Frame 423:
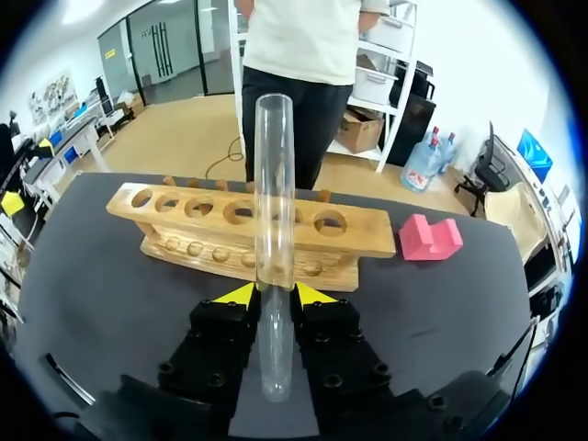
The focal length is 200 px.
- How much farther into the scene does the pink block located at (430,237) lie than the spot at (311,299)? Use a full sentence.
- From the camera, the pink block located at (430,237) is more distant than the spot at (311,299) by 0.3 feet.
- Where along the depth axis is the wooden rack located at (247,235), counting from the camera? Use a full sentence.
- In this image, the depth of the wooden rack located at (247,235) is roughly 0.4 feet.
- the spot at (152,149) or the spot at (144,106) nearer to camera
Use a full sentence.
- Out of the spot at (152,149) and the spot at (144,106), closest to the camera is the spot at (152,149).
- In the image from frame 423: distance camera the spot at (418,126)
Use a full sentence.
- The range from the camera to the spot at (418,126) is 3.8 feet.
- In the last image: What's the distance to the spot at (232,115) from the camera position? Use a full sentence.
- The camera sees the spot at (232,115) at a depth of 6.8 feet.
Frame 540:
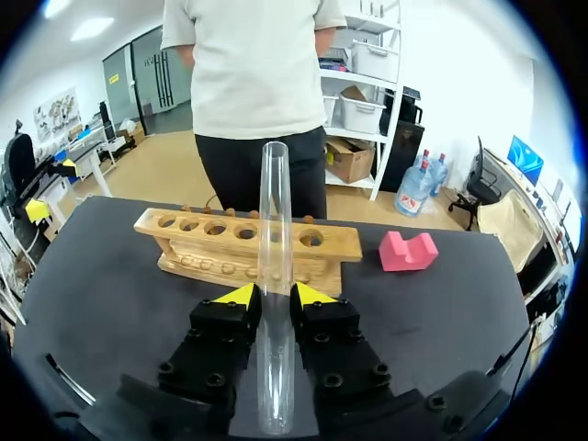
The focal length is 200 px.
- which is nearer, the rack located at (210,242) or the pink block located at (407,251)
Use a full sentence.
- Of the rack located at (210,242) and the pink block located at (407,251), nearest the camera position is the rack.
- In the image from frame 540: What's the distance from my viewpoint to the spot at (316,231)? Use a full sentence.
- The camera sees the spot at (316,231) at a depth of 0.6 feet.
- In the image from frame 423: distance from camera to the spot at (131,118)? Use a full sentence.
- The camera is separated from the spot at (131,118) by 7.5 feet.
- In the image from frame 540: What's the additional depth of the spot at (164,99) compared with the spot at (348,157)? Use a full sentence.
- The distance from the camera to the spot at (164,99) exceeds that to the spot at (348,157) by 4.3 feet.
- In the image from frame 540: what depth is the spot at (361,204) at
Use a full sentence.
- From the lens, the spot at (361,204) is about 4.9 feet away.
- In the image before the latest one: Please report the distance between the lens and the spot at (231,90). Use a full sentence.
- The scene depth at the spot at (231,90) is 8.5 feet.
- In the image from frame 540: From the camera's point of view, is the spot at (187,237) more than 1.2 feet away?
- no
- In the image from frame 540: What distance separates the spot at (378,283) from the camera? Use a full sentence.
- From where the picture was taken, the spot at (378,283) is about 0.7 feet away.
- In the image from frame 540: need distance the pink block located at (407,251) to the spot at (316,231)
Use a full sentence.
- Going straight from the pink block located at (407,251) to the spot at (316,231) covers 0.5 feet.
